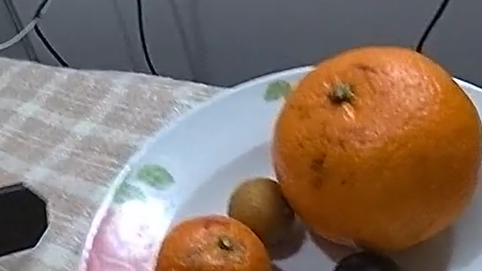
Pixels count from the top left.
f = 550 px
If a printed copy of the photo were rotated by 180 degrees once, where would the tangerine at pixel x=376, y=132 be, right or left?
Left
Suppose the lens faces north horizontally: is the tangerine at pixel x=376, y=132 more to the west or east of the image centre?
East
